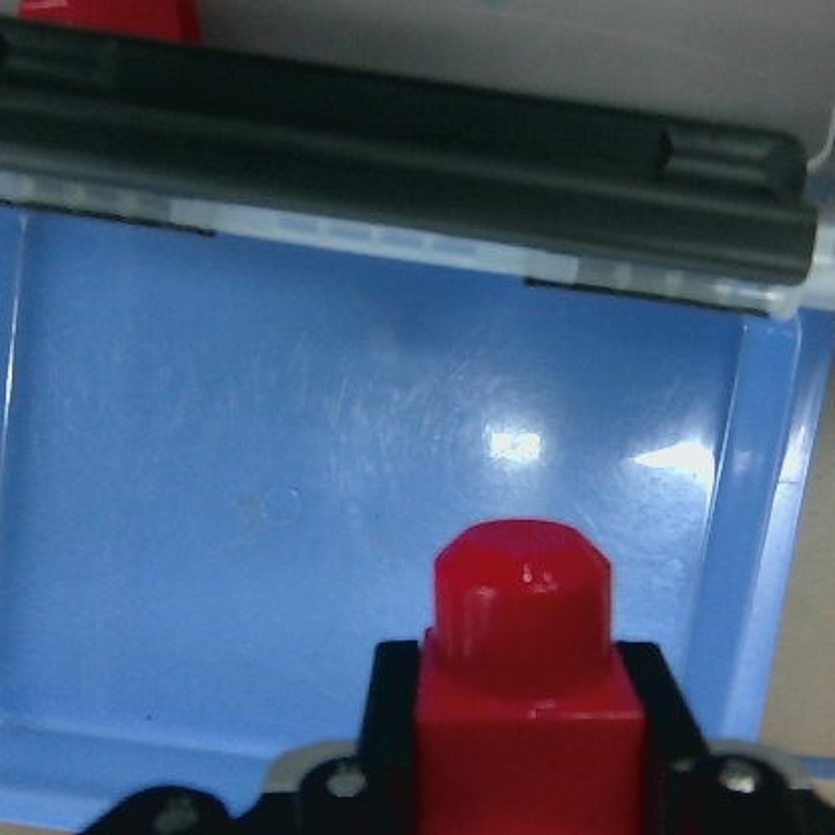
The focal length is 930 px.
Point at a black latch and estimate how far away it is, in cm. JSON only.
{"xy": [350, 153], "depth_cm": 18.6}
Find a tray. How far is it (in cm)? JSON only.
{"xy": [310, 454], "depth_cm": 36.8}
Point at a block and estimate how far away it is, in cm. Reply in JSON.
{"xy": [520, 665], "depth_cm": 13.0}
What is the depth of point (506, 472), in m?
0.370
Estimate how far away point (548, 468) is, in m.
0.370
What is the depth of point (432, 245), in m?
0.193
